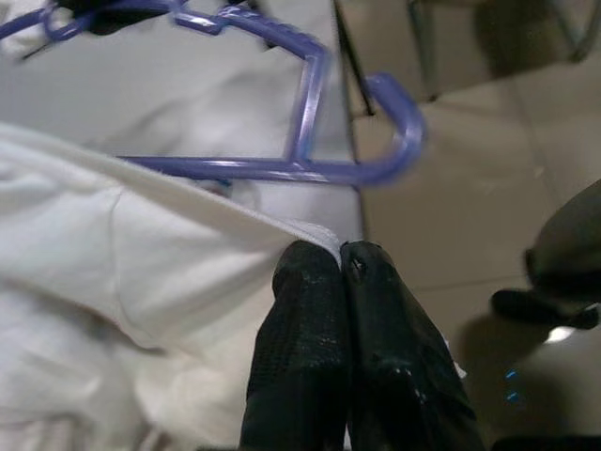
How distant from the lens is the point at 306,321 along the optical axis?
63mm

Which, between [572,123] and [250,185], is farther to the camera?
[572,123]

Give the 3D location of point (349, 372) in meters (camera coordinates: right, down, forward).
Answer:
(0.008, 0.023, 0.060)

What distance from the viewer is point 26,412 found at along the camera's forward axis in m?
0.137

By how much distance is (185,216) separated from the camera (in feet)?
0.355

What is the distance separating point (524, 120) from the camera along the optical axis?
0.926m

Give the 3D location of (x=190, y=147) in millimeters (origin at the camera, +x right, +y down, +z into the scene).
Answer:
(-87, -65, 301)

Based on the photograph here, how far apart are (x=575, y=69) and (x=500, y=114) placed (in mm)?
204

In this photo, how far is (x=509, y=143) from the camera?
920 mm

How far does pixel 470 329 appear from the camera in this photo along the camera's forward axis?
828mm

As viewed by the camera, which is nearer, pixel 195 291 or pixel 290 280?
pixel 290 280

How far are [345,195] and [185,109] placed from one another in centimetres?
17.6

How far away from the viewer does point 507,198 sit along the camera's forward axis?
87.8cm

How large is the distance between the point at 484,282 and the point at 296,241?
0.860m

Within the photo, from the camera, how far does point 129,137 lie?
13.26 inches

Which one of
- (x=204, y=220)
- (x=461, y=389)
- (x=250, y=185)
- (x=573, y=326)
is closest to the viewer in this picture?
(x=461, y=389)

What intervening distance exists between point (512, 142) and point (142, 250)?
1.008 meters

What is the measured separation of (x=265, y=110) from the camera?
284 millimetres

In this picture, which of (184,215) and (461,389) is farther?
(184,215)

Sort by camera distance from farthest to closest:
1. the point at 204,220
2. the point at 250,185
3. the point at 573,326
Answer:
the point at 573,326 > the point at 250,185 > the point at 204,220

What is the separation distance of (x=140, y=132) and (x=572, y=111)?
39.06 inches

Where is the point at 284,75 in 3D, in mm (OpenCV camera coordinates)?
(-13, -119, 291)

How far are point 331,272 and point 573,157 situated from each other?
102.0 cm
